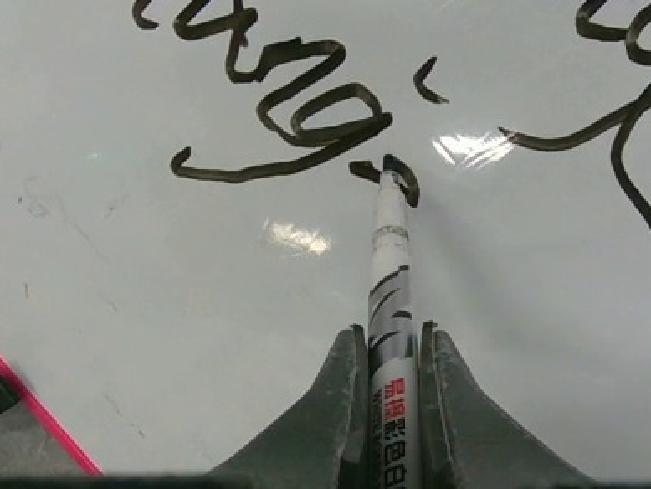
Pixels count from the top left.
Input: i need the depth for the marker seen at (392,278)
(A) 5.9 inches
(B) 9.3 inches
Output: A
Input: The point at (14,352) closer than 20 inches to the lens?
(A) No
(B) Yes
Output: B
Input: Estimate, in the real 3D scene, the distance from the marker seen at (392,278) to the point at (164,315).
(A) 1.9 inches
(B) 9.3 inches
(C) 4.2 inches
Output: C
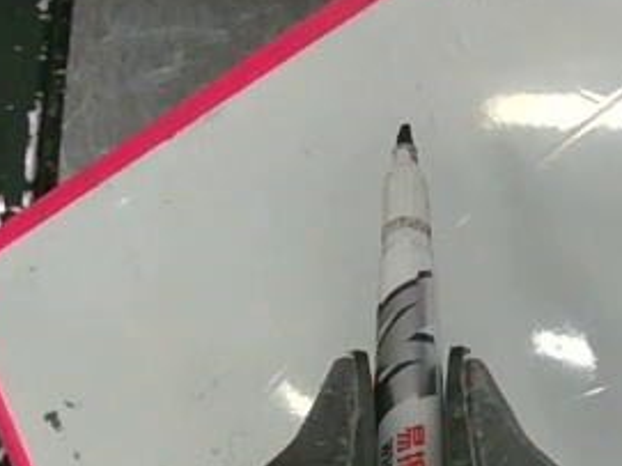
Input: i need the depth for the marker seen at (402,253)
(A) 1.0 inches
(B) 1.9 inches
(C) 3.4 inches
(D) 6.3 inches
Output: D
Input: The point at (347,129) closer than 4 inches to the lens?
(A) Yes
(B) No
Output: B
Input: Estimate, in the real 3D scene, the distance from the point at (347,129) to the marker seen at (402,253).
(A) 3.0 inches
(B) 0.7 inches
(C) 1.5 inches
(D) 0.3 inches
Output: A
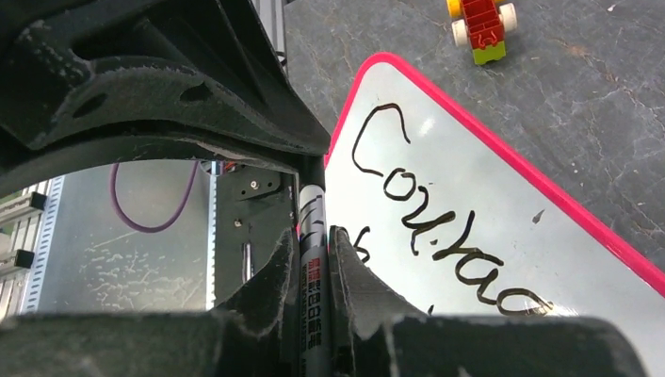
Input: i need the depth for the toy car seen at (480,12)
(A) 8.4 inches
(B) 18.0 inches
Output: B
Input: The point at (538,47) closer than 30 inches to the lens?
(A) No
(B) Yes
Output: B
Input: Estimate, in the real 3D scene, the distance from the point at (538,47) to the toy car seen at (480,12).
(A) 6.3 inches
(B) 2.9 inches
Output: B
